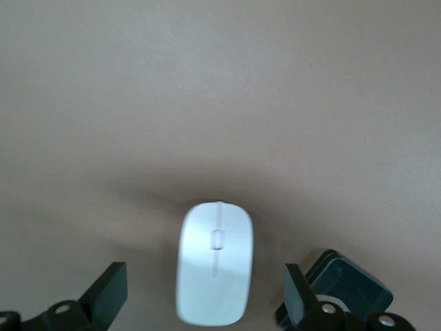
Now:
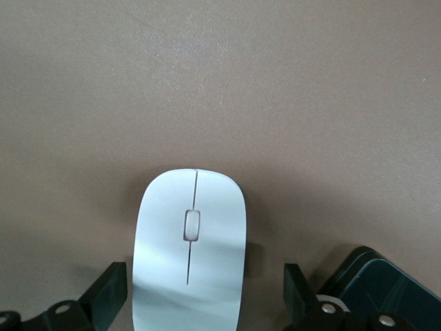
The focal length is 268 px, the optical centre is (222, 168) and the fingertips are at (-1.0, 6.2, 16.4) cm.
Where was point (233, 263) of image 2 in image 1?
[244, 263]
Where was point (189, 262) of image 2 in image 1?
[214, 263]
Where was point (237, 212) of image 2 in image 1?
[246, 230]
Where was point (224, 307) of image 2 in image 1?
[238, 291]
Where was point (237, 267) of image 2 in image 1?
[246, 266]
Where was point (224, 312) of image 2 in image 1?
[237, 294]
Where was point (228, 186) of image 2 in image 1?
[240, 214]
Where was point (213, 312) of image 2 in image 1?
[230, 294]
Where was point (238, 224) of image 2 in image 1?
[247, 238]
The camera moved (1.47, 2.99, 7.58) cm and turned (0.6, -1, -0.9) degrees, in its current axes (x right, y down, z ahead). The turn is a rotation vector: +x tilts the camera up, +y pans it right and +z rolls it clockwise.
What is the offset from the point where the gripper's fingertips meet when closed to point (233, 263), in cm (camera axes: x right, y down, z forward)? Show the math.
Same point in image 1: (244, 263)
Lens distortion: small
With the camera's turn undone = (244, 263) rotated by (-0.6, 1, 0.9) degrees = (247, 267)
Parallax in x = 247 - 233 = 14 px
Pixels from centre = 247 - 222 = 25 px
Depth = (focal length * move right - pixels from centre * move ahead) / parallax = (268 * 1.47 - 25 * 7.58) / 14 = (393.96 - 189.5) / 14 = 204.46 / 14 = 14.6 cm
Right of the camera = (x - centre x) * depth / focal length = (233 - 222) * 14.6 / 268 = 0.6 cm
Down from the camera = (y - centre y) * depth / focal length = (263 - 168) * 14.6 / 268 = 5.2 cm
Offset = (right, down, depth) - fingertips = (0.6, 5.2, 14.6) - (-1.0, 6.2, 16.4) = (1.6, -1.0, -1.8) cm
Would closing now pinch that exact spot? maybe
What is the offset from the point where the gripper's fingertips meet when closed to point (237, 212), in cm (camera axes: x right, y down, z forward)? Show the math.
Same point in image 1: (246, 230)
Lens distortion: small
With the camera's turn undone = (246, 230) rotated by (-0.6, 1, 0.9) degrees = (250, 233)
Parallax in y = 233 - 212 = 21 px
Pixels from centre = 233 - 168 = 65 px
Depth = (focal length * move down - pixels from centre * move ahead) / parallax = (268 * 2.99 - 65 * 7.58) / 21 = (801.32 - 492.7) / 21 = 308.62 / 21 = 14.7 cm
Right of the camera = (x - centre x) * depth / focal length = (237 - 222) * 14.7 / 268 = 0.8 cm
Down from the camera = (y - centre y) * depth / focal length = (212 - 168) * 14.7 / 268 = 2.4 cm
Offset = (right, down, depth) - fingertips = (0.8, 2.4, 14.7) - (-1.0, 6.2, 16.4) = (1.8, -3.8, -1.7) cm
Would closing now pinch that exact spot? no
